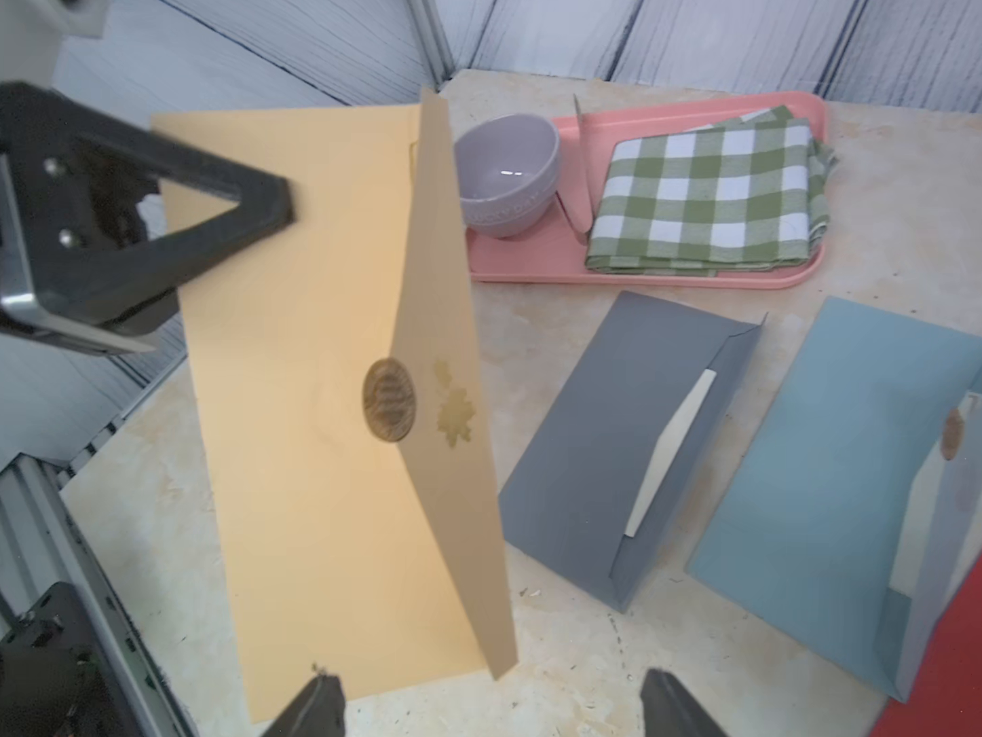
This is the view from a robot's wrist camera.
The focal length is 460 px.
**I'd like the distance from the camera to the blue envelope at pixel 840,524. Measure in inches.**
In this image, the depth of the blue envelope at pixel 840,524 is roughly 10.2 in.

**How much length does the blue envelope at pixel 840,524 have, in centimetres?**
Based on the photo, the length of the blue envelope at pixel 840,524 is estimated at 21.2 cm.

